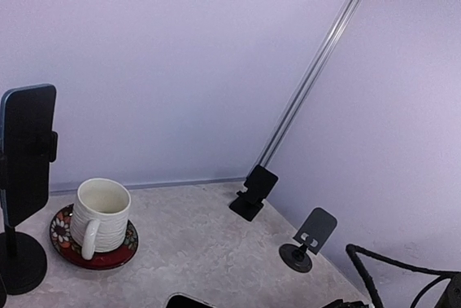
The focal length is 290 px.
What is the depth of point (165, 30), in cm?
45.7
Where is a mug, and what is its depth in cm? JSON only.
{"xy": [91, 231], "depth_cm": 36.9}
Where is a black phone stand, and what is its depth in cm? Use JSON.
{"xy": [20, 257], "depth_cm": 32.8}
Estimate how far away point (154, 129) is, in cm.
59.6
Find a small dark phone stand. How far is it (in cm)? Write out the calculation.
Location: (317, 228)
Endpoints: (289, 266), (327, 213)
Apparent size = √((327 − 289)² + (266 − 213)²) = 65 px
Physical size ≈ 15.5 cm
Distance from the camera = focal length × physical size / apparent size = 290 × 15.5 / 65 = 69.2 cm
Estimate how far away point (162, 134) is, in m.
0.623
